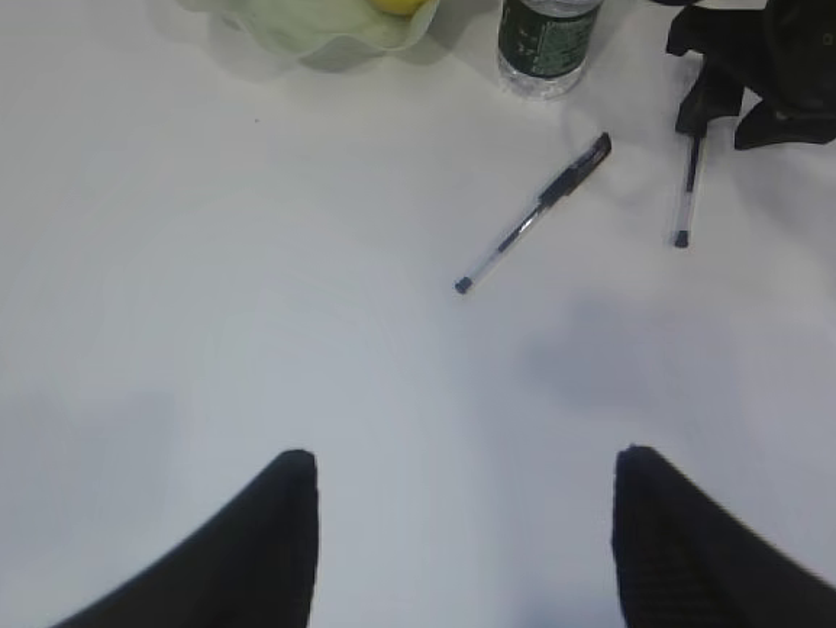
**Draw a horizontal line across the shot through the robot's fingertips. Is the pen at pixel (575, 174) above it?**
Yes.

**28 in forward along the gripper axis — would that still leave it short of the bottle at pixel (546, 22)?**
No.

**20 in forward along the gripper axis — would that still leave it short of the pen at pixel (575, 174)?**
No.

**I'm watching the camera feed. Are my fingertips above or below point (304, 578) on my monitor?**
Above.

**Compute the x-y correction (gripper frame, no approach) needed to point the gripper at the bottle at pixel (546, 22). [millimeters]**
Right 51 mm and up 80 mm.

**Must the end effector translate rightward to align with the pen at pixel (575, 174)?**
Yes.

